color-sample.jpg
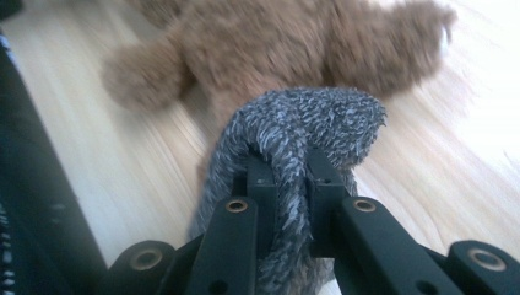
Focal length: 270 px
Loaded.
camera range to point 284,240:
8 cm
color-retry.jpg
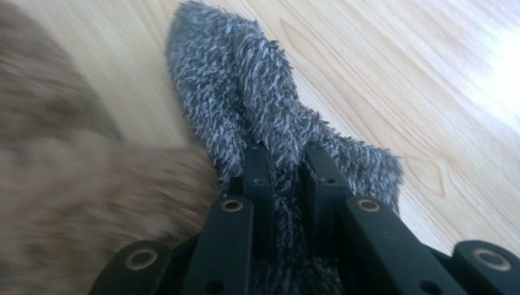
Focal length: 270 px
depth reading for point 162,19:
19 cm
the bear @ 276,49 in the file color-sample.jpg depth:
20 cm
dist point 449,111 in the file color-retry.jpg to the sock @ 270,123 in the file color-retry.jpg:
14 cm
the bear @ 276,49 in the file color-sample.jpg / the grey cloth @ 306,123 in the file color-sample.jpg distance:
11 cm
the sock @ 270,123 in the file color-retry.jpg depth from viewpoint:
11 cm
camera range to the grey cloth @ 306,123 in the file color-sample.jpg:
11 cm
